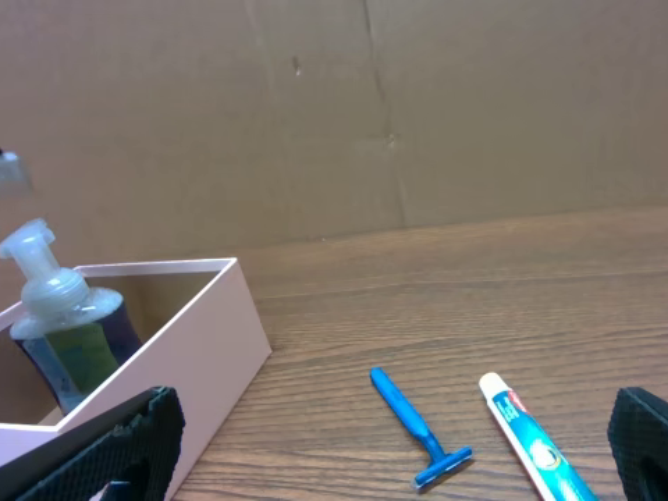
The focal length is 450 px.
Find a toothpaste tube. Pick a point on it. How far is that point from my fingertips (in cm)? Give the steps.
Where the fingertips would meet: at (388, 414), depth ~ 9.5 cm
Toothpaste tube: at (522, 430), depth ~ 28.0 cm
Forward = object depth - fingertip depth = 28.0 - 9.5 = 18.5 cm
Right of the fingertips ~ 8.3 cm
Down from the fingertips ~ 7.8 cm
Total distance = sqrt(forward**2 + right**2 + down**2) = sqrt(18.5**2 + 8.3**2 + 7.8**2) = 21.7 cm
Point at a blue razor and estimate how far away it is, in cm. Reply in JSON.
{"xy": [444, 461], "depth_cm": 28.2}
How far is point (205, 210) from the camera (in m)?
0.672
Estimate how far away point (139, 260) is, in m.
0.730
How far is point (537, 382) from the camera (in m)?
0.343
